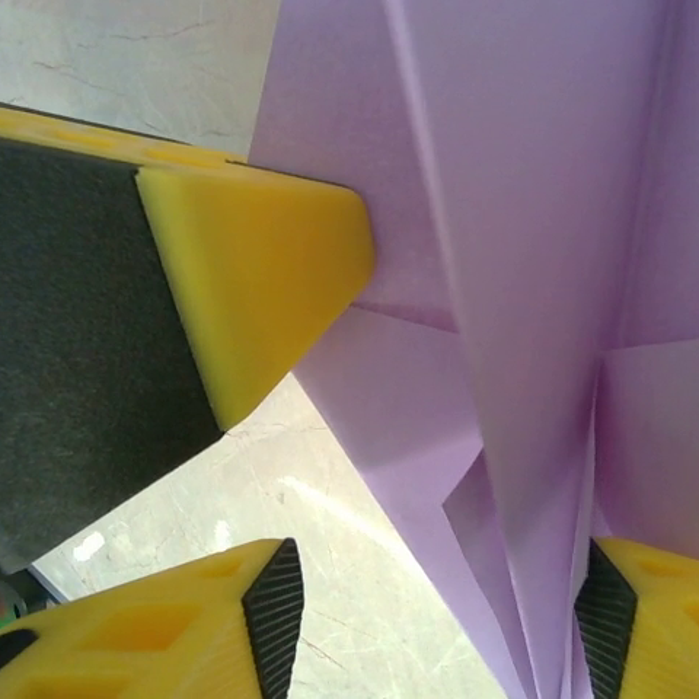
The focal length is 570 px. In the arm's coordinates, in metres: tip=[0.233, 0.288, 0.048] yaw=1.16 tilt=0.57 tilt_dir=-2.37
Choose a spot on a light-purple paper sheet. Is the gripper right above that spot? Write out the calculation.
Light-purple paper sheet: at (634, 291)
Where the gripper would land: (528, 472)
Error right in the image ≈ 0.019 m
Error up in the image ≈ 0.041 m
Image right, in the arm's axes = (cos(yaw), sin(yaw)) = (cos(1.16), sin(1.16)) = (0.399, 0.917)
Image up, in the arm's axes = (-sin(yaw), cos(yaw)) = (-0.917, 0.399)
Move = error right · image right + error up · image up = 0.019 · (0.399, 0.917) + 0.041 · (-0.917, 0.399) = (-0.030, 0.034) m
Target = tip + move = (0.233, 0.288) + (-0.030, 0.034) = (0.203, 0.322) m
Distance to move = √((-0.030)² + 0.034²) = 0.045 m
Lined up (within 0.02 m)? 0.045 ≥ 0.02, so no
